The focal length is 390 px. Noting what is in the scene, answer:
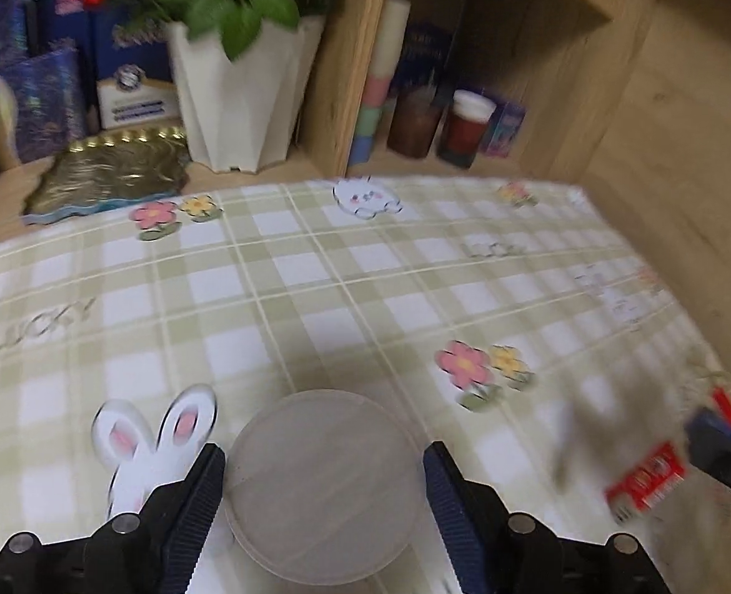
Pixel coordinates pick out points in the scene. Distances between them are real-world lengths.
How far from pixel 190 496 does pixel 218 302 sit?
0.18 m

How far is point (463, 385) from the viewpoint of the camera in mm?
250

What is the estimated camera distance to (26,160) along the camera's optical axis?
38.0cm

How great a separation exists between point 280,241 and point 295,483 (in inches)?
9.05

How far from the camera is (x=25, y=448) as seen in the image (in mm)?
140

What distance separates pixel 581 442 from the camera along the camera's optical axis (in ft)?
0.79

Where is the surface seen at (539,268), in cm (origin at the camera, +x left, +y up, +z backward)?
(-18.7, 3.5, -38.4)

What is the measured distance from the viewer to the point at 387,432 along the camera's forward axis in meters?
0.12

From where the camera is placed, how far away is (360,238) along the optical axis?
334 millimetres

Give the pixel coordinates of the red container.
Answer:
(646, 483)

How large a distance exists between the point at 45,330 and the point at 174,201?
16.8 centimetres

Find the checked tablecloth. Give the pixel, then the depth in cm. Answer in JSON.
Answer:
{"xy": [300, 283], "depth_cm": 27.8}

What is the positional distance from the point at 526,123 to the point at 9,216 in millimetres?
828

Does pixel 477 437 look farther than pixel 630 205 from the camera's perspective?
No

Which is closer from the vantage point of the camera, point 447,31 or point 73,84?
point 73,84

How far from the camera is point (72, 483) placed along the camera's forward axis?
0.14 m

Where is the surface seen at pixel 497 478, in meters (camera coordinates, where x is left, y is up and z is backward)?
(-0.083, -0.107, -0.207)

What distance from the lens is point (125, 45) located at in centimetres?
39.4

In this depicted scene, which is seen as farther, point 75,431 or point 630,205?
point 630,205
